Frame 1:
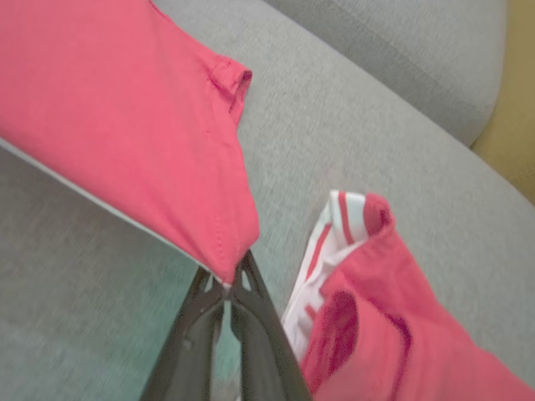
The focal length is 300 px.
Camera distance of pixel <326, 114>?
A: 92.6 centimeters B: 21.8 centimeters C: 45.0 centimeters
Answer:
B
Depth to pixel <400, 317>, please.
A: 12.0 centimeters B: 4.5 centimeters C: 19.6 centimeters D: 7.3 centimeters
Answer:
A
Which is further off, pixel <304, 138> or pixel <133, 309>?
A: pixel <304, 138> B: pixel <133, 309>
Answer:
A
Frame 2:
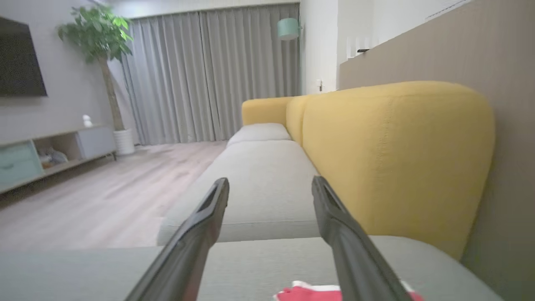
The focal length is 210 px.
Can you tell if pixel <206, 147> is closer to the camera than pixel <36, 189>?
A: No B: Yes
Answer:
A
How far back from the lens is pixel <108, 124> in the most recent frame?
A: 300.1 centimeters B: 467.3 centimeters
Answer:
A
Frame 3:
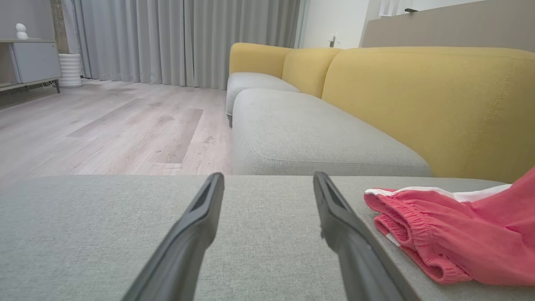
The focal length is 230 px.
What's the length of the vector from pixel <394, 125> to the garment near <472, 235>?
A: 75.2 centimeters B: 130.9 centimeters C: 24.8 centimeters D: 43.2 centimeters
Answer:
A
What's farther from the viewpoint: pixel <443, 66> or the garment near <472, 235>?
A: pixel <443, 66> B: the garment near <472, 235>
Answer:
A
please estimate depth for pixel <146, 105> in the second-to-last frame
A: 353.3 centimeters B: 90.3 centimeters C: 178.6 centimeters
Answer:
A
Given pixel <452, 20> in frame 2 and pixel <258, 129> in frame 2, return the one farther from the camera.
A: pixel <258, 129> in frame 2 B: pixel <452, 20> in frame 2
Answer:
A
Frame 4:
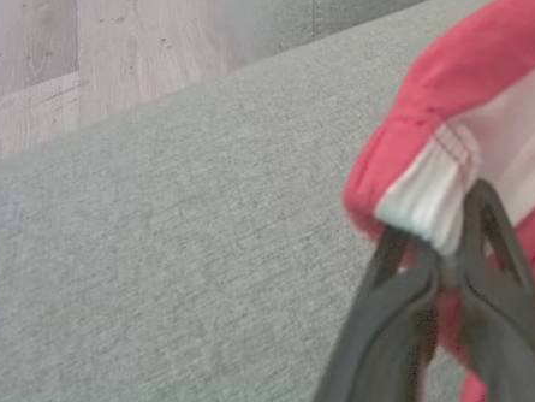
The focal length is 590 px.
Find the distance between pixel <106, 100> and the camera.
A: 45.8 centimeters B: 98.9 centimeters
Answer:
B
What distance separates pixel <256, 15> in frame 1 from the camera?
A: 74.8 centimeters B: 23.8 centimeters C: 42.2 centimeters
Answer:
B
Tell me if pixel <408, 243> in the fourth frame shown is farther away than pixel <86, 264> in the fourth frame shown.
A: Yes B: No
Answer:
B
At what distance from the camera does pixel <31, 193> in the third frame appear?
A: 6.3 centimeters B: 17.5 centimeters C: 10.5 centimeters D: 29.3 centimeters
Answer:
D
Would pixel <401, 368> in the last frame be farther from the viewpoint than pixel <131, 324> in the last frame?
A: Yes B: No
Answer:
B
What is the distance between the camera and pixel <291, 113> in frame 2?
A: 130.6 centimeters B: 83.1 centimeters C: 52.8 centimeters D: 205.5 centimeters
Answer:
D
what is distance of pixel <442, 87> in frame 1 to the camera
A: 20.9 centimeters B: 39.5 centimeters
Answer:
B
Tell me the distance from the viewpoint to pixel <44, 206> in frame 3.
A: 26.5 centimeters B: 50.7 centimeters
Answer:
A
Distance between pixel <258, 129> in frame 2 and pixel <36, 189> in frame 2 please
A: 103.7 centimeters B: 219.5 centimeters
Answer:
B
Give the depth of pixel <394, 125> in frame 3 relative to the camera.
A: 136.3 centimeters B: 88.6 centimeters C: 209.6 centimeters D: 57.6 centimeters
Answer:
B
